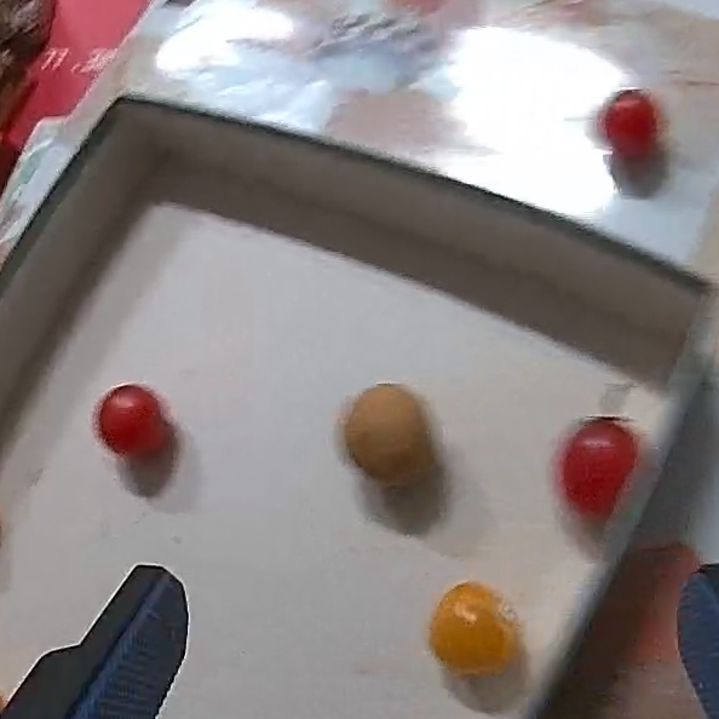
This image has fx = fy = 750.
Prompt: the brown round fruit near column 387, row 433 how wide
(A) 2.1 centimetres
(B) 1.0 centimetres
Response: (A) 2.1 centimetres

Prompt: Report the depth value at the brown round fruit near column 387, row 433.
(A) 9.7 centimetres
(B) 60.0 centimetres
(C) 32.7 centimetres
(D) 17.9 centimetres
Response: (D) 17.9 centimetres

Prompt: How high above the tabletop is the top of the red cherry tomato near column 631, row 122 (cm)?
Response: 1.8 centimetres

